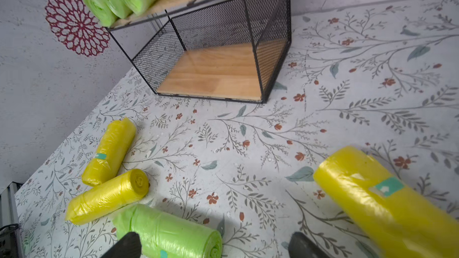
If only the left half of the picture were kept, would the light green roll at (x=97, y=8) be cropped out?
no

Zoomed in at the top of this image and scrolling down, which of the yellow trash-bag roll at (x=104, y=165) or the light green roll at (x=97, y=8) comes into view first?
the light green roll

Which half of the photo, left or right, would you crop off to get rid of the light green roll at (x=97, y=8)?
left

Could the gripper sweep through the whole left half of the photo and hit the yellow trash-bag roll at (x=104, y=165)?
yes

